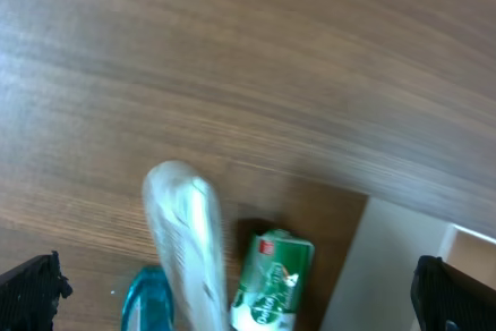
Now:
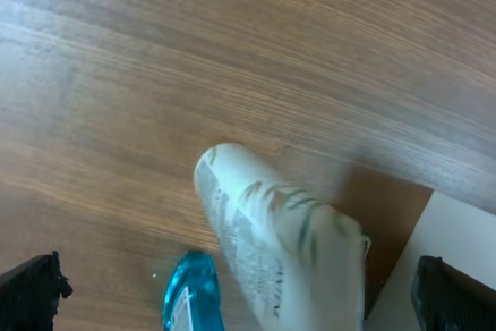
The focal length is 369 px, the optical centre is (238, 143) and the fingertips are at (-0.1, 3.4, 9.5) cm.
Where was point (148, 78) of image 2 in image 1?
[100, 108]
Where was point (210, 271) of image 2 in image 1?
[163, 283]
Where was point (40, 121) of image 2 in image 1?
[0, 152]
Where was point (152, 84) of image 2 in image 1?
[103, 113]
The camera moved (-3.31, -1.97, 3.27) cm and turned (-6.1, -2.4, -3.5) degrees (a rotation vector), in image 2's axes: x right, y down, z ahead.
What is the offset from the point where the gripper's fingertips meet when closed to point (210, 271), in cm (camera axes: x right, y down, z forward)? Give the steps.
Match in image 1: (163, 283)
Lens distortion: small
With the camera's turn undone = (163, 283) rotated by (6.1, 2.4, 3.5) degrees = (174, 235)
Disparity in x = 174 - 210 = -36 px
Pixels from centre = 174 - 238 = -64 px
Depth = (focal length * move right - pixels from centre * move ahead) / disparity = (369 * (-3.31) - (-64) * 3.27) / (-36) = (-1221.39 - (-209.28)) / (-36) = -1012.11 / (-36) = 28.1 cm
Right of the camera = (x - centre x) * depth / focal length = (210 - 238) * 28.1 / 369 = -2.1 cm
Down from the camera = (y - centre y) * depth / focal length = (271 - 143) * 28.1 / 369 = 9.7 cm
Offset = (right, down, depth) - fingertips = (-2.1, 9.7, 28.1) - (-0.1, 3.4, 9.5) = (-2.0, 6.3, 18.6) cm
Would closing now pinch that exact spot? no
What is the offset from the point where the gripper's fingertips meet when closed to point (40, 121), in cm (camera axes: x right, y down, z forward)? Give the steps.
Match in image 1: (0, 152)
Lens distortion: small
With the camera's turn undone = (0, 152) rotated by (6.1, 2.4, 3.5) degrees = (21, 99)
Disparity in y = 99 - 121 = -22 px
Pixels from centre = 99 - 143 = -44 px
Depth = (focal length * move down - pixels from centre * move ahead) / disparity = (369 * (-1.97) - (-44) * 3.27) / (-22) = (-726.93 - (-143.88)) / (-22) = -583.05 / (-22) = 26.5 cm
Right of the camera ≈ -14.4 cm
Down from the camera ≈ -1.6 cm
Offset = (right, down, depth) - fingertips = (-14.4, -1.6, 26.5) - (-0.1, 3.4, 9.5) = (-14.3, -5.0, 17.0) cm
Would closing now pinch that exact spot? no
